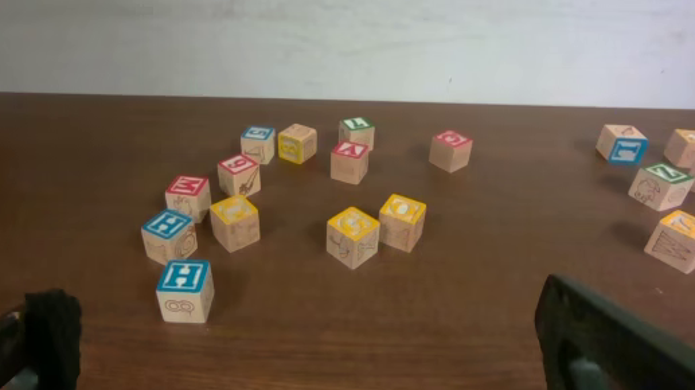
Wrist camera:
Report the distance the blue-faced cube seen at (x=170, y=240) lies ahead of the fingertips along the gripper's heading. (in cm) Just the number.
19.9
Relative to where the hand is now, is the blue-faced cube seen at (x=170, y=240) left or right?
left
